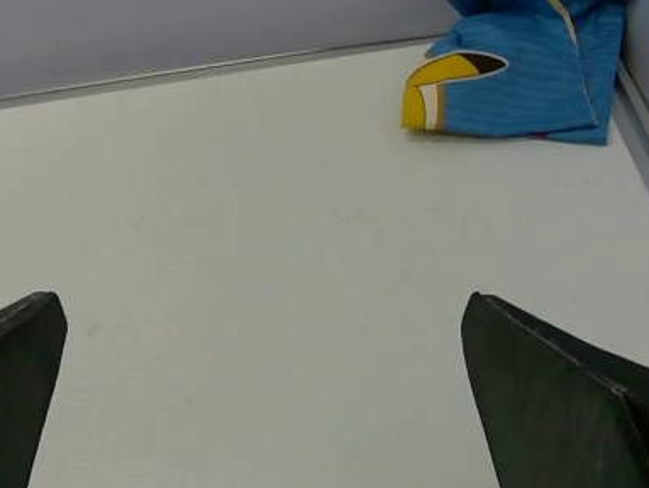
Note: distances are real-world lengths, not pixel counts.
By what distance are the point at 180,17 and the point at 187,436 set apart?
48.1cm

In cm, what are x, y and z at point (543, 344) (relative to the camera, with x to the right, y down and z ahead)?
(3.4, 1.6, 11.1)

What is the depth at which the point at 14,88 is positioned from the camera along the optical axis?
0.813 meters

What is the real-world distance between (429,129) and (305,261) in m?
0.189

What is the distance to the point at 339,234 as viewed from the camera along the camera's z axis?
1.936ft

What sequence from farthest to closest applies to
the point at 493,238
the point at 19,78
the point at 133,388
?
the point at 19,78 > the point at 493,238 > the point at 133,388

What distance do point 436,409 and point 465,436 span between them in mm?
26

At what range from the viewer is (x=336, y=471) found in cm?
46.5

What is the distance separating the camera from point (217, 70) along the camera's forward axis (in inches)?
30.65

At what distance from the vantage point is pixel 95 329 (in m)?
0.561

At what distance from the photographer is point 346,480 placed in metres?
0.462

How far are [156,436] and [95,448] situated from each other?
0.048 meters

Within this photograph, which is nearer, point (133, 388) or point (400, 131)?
point (133, 388)

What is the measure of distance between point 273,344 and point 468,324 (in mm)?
393

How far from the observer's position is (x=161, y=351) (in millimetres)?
538

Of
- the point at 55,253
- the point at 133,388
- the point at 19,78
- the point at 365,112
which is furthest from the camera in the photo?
the point at 19,78

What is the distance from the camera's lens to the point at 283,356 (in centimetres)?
52.4

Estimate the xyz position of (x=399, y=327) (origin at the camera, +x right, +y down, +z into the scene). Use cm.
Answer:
(5.6, 6.4, 52.7)

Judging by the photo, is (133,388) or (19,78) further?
(19,78)

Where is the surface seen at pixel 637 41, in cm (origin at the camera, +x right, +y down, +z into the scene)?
(32.1, -20.9, 70.7)

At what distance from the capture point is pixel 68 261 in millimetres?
613

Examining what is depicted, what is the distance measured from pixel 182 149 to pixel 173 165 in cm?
2.3
